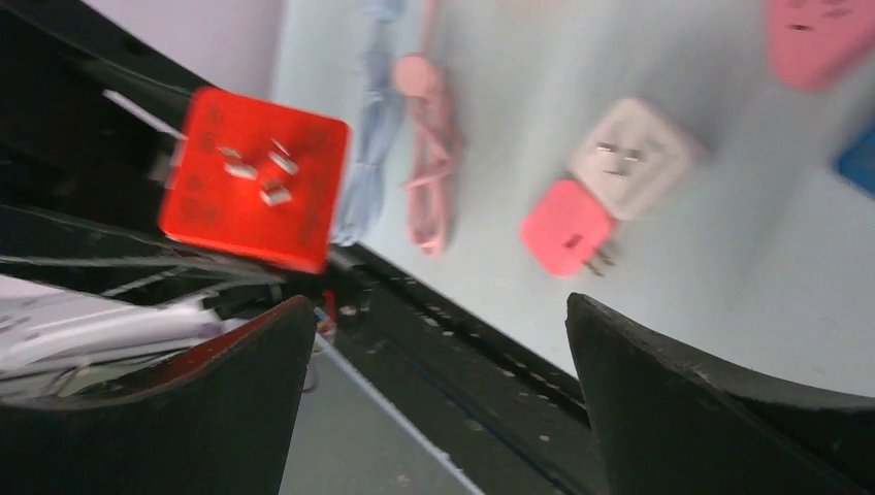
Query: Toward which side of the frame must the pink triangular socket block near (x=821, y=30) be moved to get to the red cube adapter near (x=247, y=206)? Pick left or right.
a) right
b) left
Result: b)
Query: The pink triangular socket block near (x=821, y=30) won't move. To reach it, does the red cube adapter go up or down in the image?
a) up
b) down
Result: a)
